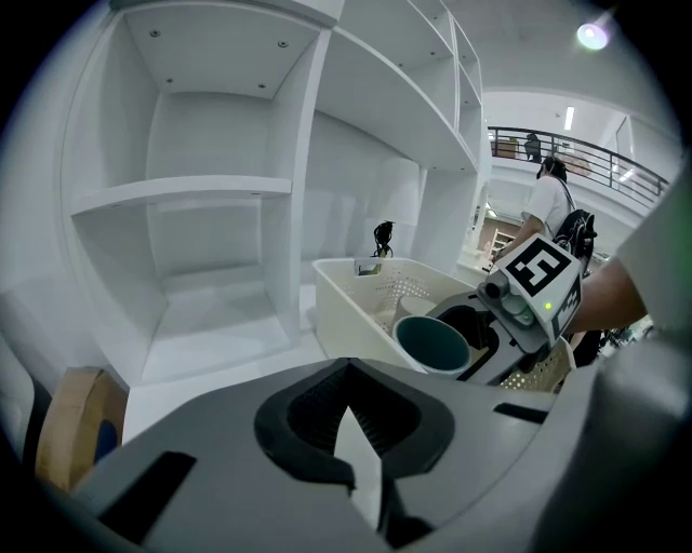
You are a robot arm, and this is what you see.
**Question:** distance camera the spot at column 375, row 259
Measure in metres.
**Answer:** Around 0.334m.

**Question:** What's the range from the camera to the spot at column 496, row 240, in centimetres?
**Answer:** 383.3cm.

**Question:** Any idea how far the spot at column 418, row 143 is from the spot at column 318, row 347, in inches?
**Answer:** roughly 25.8in

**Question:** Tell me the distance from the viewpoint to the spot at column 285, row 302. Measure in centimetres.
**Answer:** Estimated at 24.7cm.

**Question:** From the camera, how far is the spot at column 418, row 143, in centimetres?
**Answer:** 42.0cm.

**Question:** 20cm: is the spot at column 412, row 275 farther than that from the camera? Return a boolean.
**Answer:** True

